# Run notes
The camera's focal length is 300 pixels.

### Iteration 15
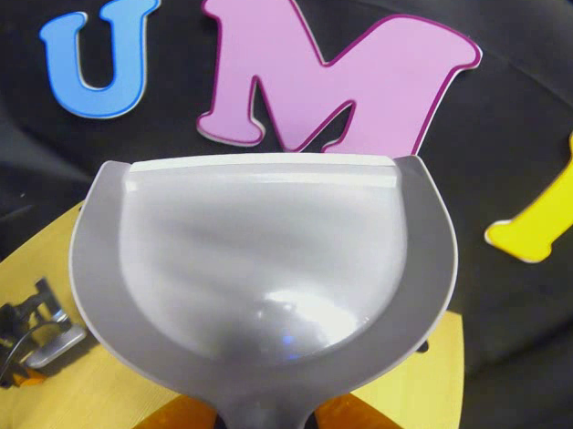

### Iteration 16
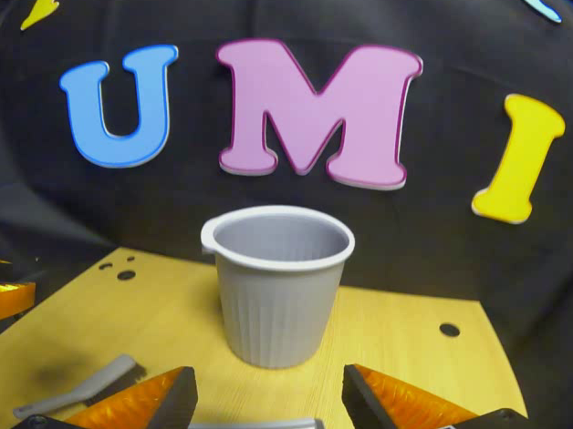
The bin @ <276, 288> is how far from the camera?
34.9 centimeters.
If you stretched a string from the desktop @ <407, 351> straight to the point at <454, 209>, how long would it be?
33.6 centimeters.
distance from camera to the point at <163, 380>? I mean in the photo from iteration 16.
11.5 centimeters.
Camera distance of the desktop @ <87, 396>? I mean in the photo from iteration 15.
31.0 centimeters.
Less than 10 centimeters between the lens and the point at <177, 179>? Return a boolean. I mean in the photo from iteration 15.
False
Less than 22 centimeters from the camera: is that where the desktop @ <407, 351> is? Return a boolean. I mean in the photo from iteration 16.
False
